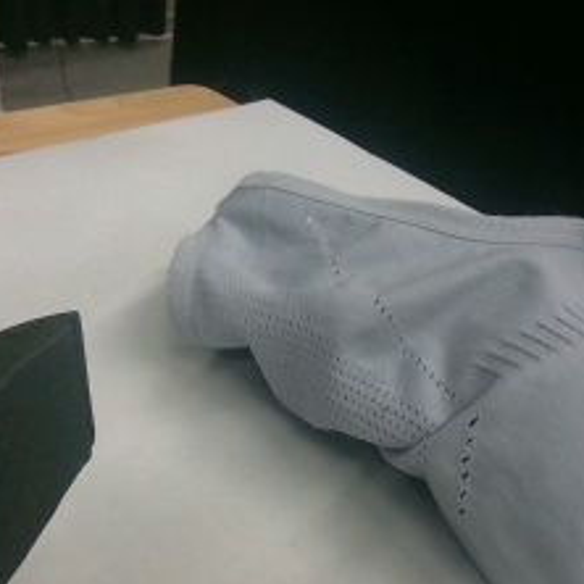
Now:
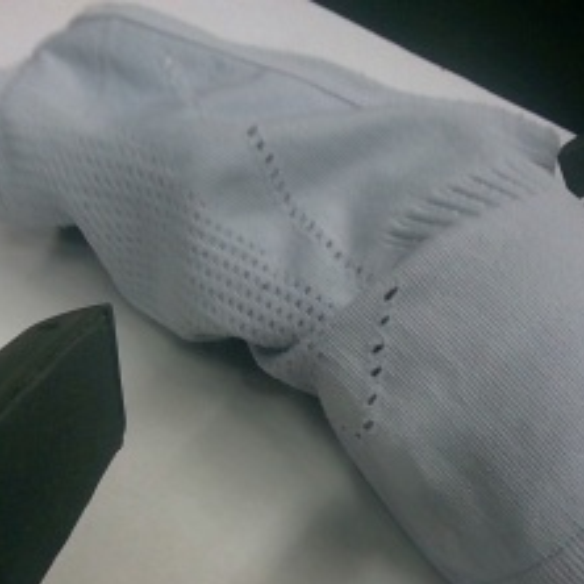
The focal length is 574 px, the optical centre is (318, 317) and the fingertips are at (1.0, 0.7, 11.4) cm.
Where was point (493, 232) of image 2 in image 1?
[549, 374]
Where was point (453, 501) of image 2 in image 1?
[526, 572]
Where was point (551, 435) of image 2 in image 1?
out of view
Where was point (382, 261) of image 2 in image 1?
[469, 390]
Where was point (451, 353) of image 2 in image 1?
[517, 467]
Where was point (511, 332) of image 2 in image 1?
[561, 453]
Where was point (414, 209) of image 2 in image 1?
[492, 350]
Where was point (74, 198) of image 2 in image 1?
[250, 340]
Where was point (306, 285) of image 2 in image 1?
[415, 408]
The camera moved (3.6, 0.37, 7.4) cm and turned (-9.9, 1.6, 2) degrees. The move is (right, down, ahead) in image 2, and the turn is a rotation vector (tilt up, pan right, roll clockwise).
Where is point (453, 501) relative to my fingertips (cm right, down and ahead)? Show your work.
Match in image 1: (526, 572)
Lens distortion: too large to triangulate
Depth by eye ≈ 14.2 cm
Right of the camera = (x - centre x) × depth / focal length = (453 - 318) × 14.2 / 574 = 3.3 cm
Down from the camera = (y - centre y) × depth / focal length = (501 - 317) × 14.2 / 574 = 4.6 cm
Offset = (right, down, depth) - fingertips = (3.3, 4.6, 14.2) - (1.0, 0.7, 11.4) = (2.3, 3.9, 2.8) cm
If I closed now, would that point be between the fingertips? no
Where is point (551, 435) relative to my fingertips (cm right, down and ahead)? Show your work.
Match in image 1: out of view, so can't triangulate
Depth by eye ≈ 13.6 cm
Right of the camera = (x - centre x) × depth / focal length = (551 - 318) × 13.6 / 574 = 5.5 cm
Down from the camera = (y - centre y) × depth / focal length = (435 - 317) × 13.6 / 574 = 2.8 cm
Offset = (right, down, depth) - fingertips = (5.5, 2.8, 13.6) - (1.0, 0.7, 11.4) = (4.5, 2.1, 2.2) cm
If I closed now, would that point be between the fingertips? no
